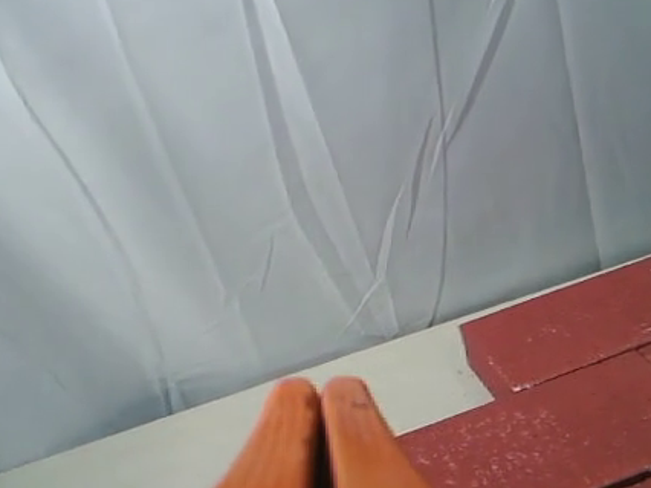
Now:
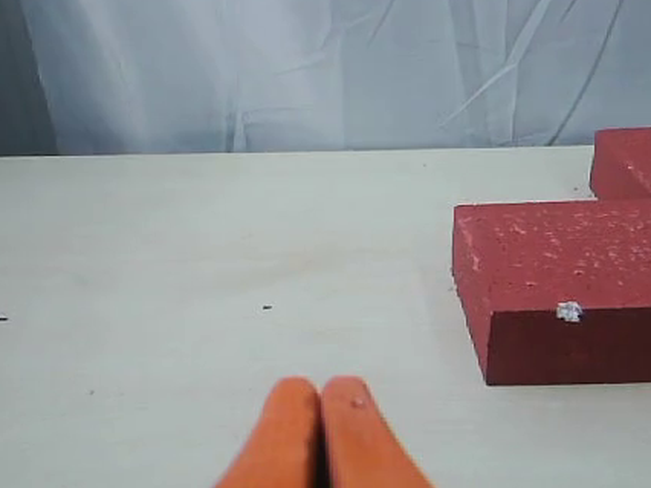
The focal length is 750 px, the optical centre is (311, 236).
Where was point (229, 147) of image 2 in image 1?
[169, 408]
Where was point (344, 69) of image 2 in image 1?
[248, 319]
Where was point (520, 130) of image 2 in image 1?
[403, 322]
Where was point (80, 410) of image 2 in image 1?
out of view
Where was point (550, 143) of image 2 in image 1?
[431, 324]
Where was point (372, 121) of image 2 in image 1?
[283, 350]
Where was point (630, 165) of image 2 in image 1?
[490, 361]
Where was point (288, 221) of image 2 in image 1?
hidden
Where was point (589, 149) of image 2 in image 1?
[460, 322]
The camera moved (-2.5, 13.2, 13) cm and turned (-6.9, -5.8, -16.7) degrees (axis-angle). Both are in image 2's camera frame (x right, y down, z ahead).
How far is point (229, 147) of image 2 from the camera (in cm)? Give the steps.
Match in image 1: (169, 408)
Lens distortion: small
Without the rotation = (169, 408) rotated by (6.9, 5.8, 16.7) degrees = (218, 279)
Disparity in y = 279 - 147 = 132 px
Pixels from centre = 279 - 236 = 43 px
Depth = (focal length · move down - pixels from centre · move ahead) / disparity = (750 · 13.2 - 43 · 13) / 132 = (9900 - 559) / 132 = 9341 / 132 = 70.8 cm
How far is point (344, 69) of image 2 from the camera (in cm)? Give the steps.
Match in image 1: (248, 319)
Lens distortion: small
Without the rotation = (248, 319) rotated by (6.9, 5.8, 16.7) degrees = (315, 219)
Disparity in y = 219 - 69 = 150 px
Pixels from centre = 219 - 236 = -17 px
Depth = (focal length · move down - pixels from centre · move ahead) / disparity = (750 · 13.2 - (-17) · 13) / 150 = (9900 - (-221)) / 150 = 10121 / 150 = 67.5 cm
